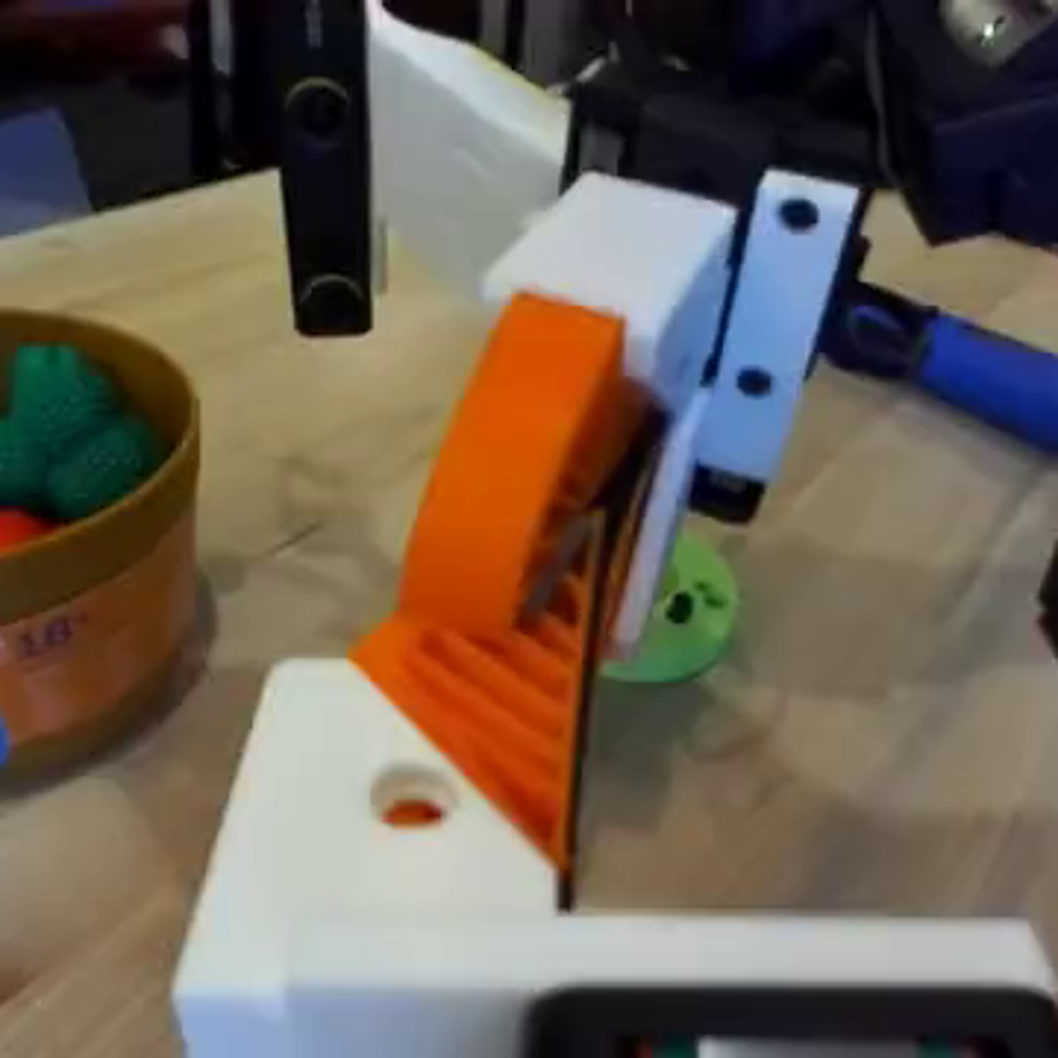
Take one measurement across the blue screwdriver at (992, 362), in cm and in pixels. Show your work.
Real size ≈ 4.4 cm
Edge pixels: (972, 412), (1003, 335)
Apparent size = √((1003 - 972)² + (412 - 335)²) = 83 px
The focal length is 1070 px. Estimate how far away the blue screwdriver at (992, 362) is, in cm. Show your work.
Distance = focal length × real size / apparent size = 1070 × 4.4 / 83 = 56.7 cm
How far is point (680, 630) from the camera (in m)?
0.397
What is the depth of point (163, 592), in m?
0.320
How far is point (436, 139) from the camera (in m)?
0.275
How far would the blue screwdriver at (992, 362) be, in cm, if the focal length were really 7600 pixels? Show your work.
Distance = focal length × real size / apparent size = 7600 × 4.4 / 83 = 402.9 cm
